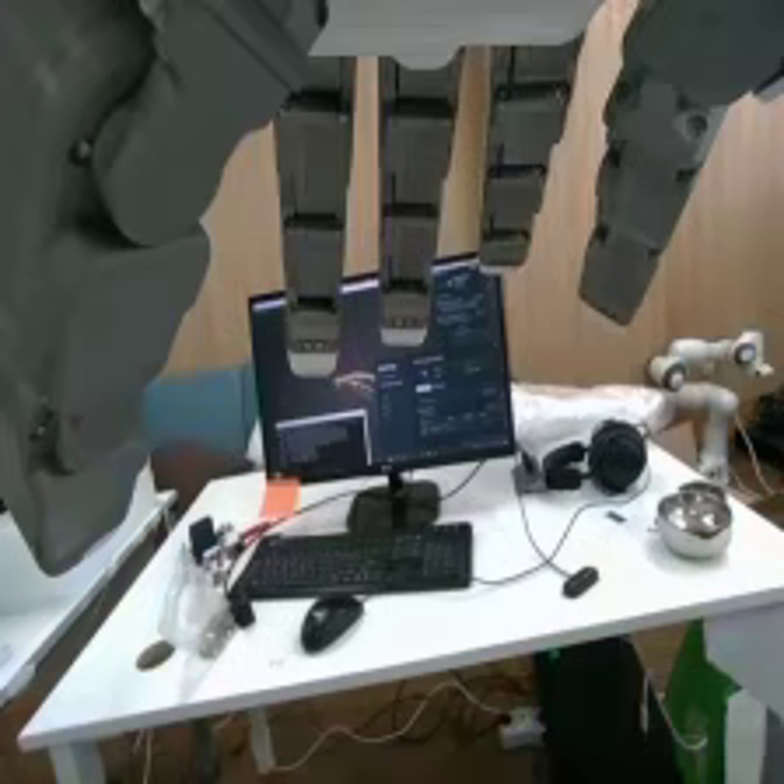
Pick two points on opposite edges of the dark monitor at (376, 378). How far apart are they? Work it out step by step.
Actual span ≈ 52.9 cm
Opposite edges: (261, 394), (507, 361)
Apparent span = √((507 − 261)² + (394 − 361)²) = 248 px
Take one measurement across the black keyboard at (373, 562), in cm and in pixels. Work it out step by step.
Actual span ≈ 43.7 cm
Opposite edges: (241, 572), (472, 555)
Apparent span = √((472 − 241)² + (572 − 555)²) = 232 px
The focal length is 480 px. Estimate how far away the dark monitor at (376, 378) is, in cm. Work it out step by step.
Distance from the camera = focal length × actual span / apparent span = 480 × 52.9 / 248 = 102.4 cm
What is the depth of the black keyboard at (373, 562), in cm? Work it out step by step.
Distance from the camera = focal length × actual span / apparent span = 480 × 43.7 / 232 = 90.4 cm
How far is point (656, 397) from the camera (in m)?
1.130
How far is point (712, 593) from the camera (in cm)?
69.6
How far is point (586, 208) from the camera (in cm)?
247.3
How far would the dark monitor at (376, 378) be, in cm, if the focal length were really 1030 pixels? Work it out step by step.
Distance from the camera = focal length × actual span / apparent span = 1030 × 52.9 / 248 = 219.7 cm
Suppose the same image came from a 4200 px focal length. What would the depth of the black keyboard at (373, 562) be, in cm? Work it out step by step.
Distance from the camera = focal length × actual span / apparent span = 4200 × 43.7 / 232 = 791.1 cm
